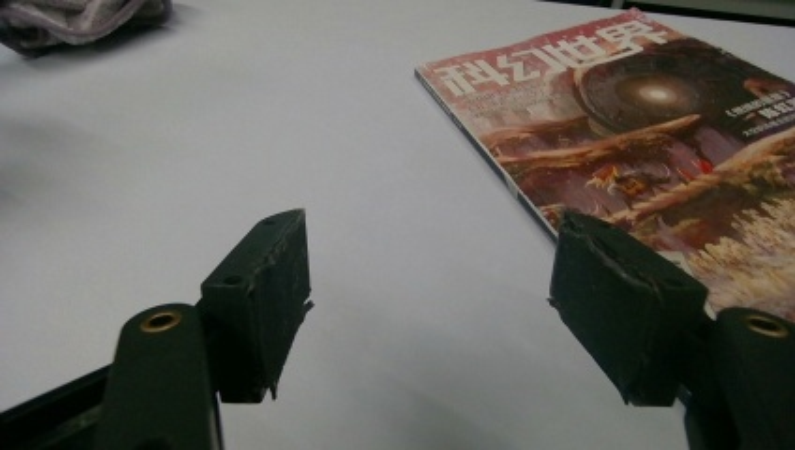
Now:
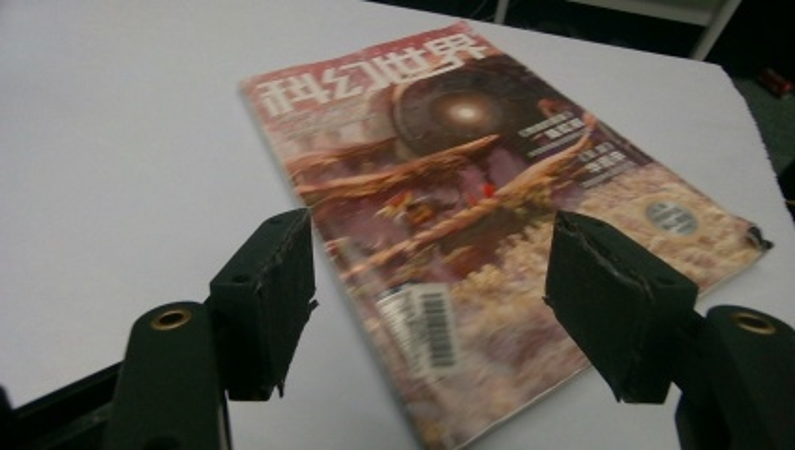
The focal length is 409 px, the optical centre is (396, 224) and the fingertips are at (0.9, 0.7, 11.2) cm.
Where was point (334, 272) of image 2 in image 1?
[550, 236]
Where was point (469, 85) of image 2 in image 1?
[655, 68]
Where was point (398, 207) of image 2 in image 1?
[607, 179]
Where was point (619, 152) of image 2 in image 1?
out of view
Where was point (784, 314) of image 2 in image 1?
out of view
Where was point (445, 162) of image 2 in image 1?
[647, 139]
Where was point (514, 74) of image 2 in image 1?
[707, 56]
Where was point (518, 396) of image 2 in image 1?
out of view
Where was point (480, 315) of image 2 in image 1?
[731, 286]
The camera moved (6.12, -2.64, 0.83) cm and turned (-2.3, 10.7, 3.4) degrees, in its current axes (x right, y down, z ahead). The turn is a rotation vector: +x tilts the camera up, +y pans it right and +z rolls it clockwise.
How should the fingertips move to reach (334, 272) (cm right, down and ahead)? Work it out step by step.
In image 1: (550, 236)
Lens distortion: small
Corrected for the turn = (550, 236) rotated by (2.3, -10.7, -3.4) degrees = (468, 213)
Shift in x = 468 - 334 = 134 px
Pixels from centre = 468 - 396 = 72 px
Depth = (focal length * move right - pixels from centre * move ahead) / shift = (409 * 6.12 - 72 * 0.83) / 134 = (2503.08 - 59.76) / 134 = 2443.32 / 134 = 18.2 cm
Right of the camera = (x - centre x) * depth / focal length = (334 - 396) * 18.2 / 409 = -2.8 cm
Down from the camera = (y - centre y) * depth / focal length = (272 - 224) * 18.2 / 409 = 2.1 cm
From the fingertips = (right, down, depth) - fingertips = (-2.8, 2.1, 18.2) - (0.9, 0.7, 11.2) = (-3.7, 1.4, 7.0) cm
Between the fingers? no
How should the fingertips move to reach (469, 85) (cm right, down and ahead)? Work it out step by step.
In image 1: (655, 68)
Lens distortion: small
Corrected for the turn = (655, 68) rotated by (2.3, -10.7, -3.4) degrees = (552, 52)
Shift in x = 552 - 469 = 83 px
Pixels from centre = 552 - 396 = 156 px
Depth = (focal length * move right - pixels from centre * move ahead) / shift = (409 * 6.12 - 156 * 0.83) / 83 = (2503.08 - 129.48) / 83 = 2373.6 / 83 = 28.6 cm
Right of the camera = (x - centre x) * depth / focal length = (469 - 396) * 28.6 / 409 = 5.1 cm
Down from the camera = (y - centre y) * depth / focal length = (85 - 224) * 28.6 / 409 = -9.7 cm
From the fingertips = (right, down, depth) - fingertips = (5.1, -9.7, 28.6) - (0.9, 0.7, 11.2) = (4.2, -10.4, 17.4) cm
Between the fingers? no
